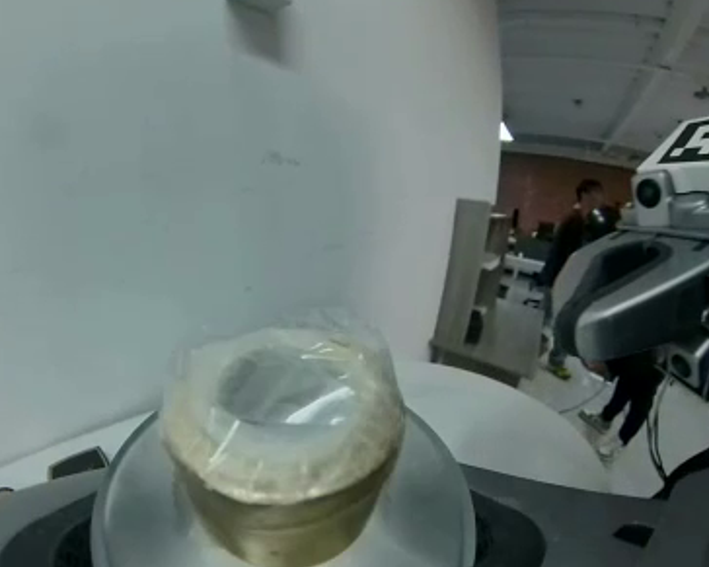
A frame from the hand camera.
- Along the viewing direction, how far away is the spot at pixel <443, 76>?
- 91.6 cm
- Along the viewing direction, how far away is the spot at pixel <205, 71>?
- 29.2 cm
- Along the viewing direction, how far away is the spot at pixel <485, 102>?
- 147.0 cm
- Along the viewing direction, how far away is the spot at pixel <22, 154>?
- 15.1 cm
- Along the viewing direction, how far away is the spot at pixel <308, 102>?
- 44.6 cm
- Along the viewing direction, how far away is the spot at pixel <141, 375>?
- 29.3 cm
